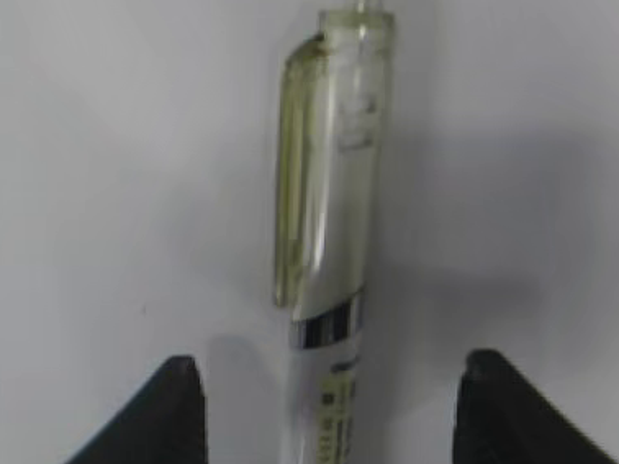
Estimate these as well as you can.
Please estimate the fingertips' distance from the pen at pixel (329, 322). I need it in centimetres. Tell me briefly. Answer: Approximately 1cm.
